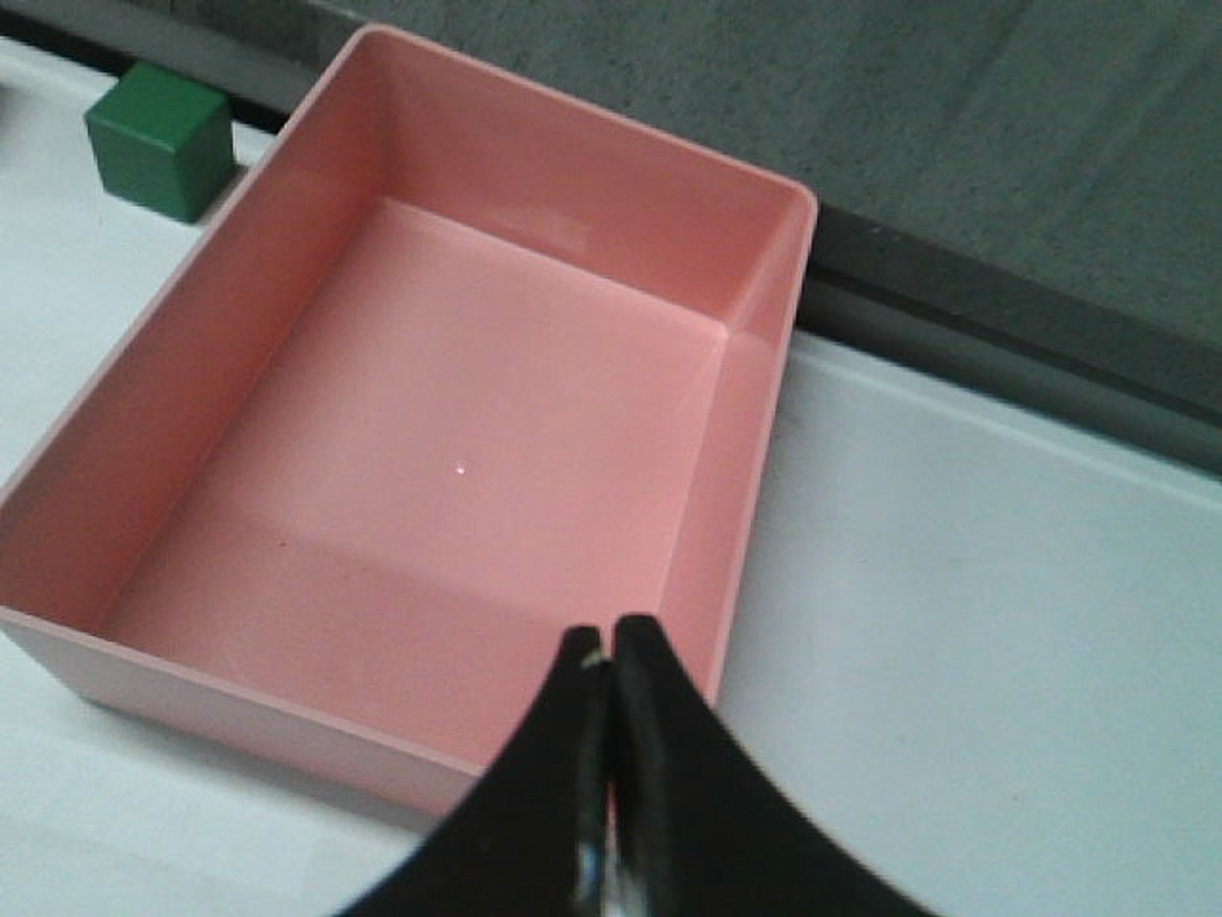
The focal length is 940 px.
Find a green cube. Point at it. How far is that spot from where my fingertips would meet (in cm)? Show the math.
Where the fingertips would meet: at (629, 694), depth ≈ 11.7 cm
Green cube: at (159, 128), depth ≈ 45.9 cm
Forward = object depth − fingertip depth = 45.9 − 11.7 = 34.2 cm
Right of the fingertips ≈ -21.8 cm
Down from the fingertips ≈ -18.1 cm
Straight-line distance = √(forward² + right² + down²) = √(34.2² + (-21.8)² + (-18.1)²) = 44.4 cm
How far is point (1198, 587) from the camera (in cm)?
52.9
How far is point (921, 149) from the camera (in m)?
0.522
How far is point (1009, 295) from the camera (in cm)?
50.1
